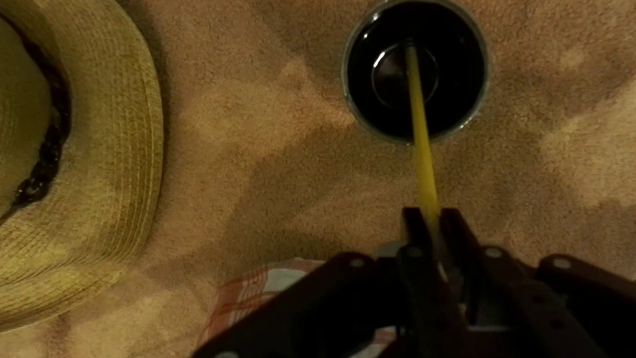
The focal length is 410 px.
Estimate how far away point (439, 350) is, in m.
0.078
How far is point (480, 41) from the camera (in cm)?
20.0
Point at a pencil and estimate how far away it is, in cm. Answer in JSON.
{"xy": [422, 146], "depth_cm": 19.2}
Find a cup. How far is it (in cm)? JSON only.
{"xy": [482, 68], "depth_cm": 20.4}
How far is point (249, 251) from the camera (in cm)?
32.5
